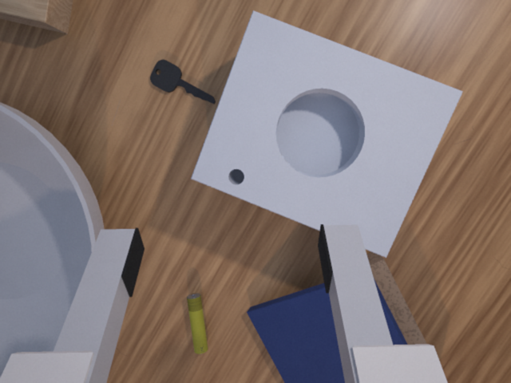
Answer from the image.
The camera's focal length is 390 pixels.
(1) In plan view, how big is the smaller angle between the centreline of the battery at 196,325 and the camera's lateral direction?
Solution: 83°
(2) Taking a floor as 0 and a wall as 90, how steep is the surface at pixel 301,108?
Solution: 0°
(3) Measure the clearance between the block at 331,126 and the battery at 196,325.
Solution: 8.9 cm
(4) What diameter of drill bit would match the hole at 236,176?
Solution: 0.9 cm
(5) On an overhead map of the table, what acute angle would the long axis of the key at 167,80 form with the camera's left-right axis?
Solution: 29°
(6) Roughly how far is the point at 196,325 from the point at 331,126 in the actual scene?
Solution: 17.4 cm
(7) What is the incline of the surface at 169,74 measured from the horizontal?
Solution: 0°
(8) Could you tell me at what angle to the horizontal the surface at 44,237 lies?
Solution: 0°
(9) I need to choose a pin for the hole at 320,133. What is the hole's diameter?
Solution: 4.9 cm
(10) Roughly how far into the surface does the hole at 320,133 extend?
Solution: 1.9 cm
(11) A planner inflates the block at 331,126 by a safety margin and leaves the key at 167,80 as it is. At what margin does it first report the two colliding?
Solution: 1.5 cm
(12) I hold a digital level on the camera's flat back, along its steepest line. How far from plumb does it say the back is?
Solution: 82°
